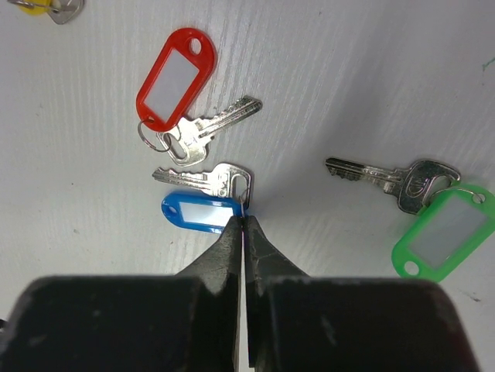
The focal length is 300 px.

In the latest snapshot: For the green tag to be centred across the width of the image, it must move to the left.
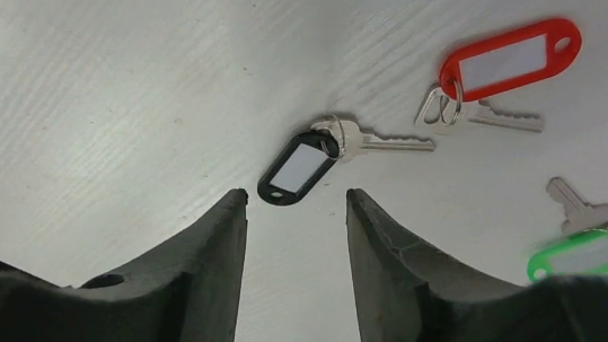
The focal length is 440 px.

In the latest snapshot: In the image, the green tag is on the right.
